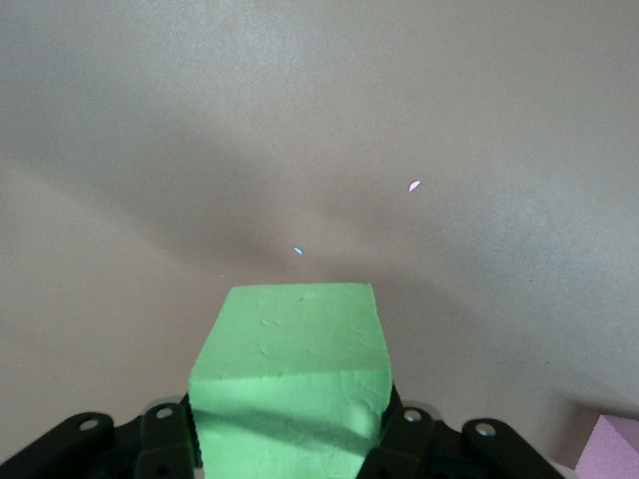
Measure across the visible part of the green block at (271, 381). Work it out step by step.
Physical span: about 5.9 cm
Endpoints: (190, 381), (391, 381)
Span in the image = 391 - 190 = 201 px
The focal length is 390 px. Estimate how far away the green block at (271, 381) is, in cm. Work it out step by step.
Depth = focal length * physical span / span in the image = 390 * 5.9 / 201 = 11.4 cm
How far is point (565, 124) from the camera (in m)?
0.242
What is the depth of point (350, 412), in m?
0.115
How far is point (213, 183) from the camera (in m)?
0.266
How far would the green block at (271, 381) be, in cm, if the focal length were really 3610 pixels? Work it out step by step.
Depth = focal length * physical span / span in the image = 3610 * 5.9 / 201 = 106.0 cm
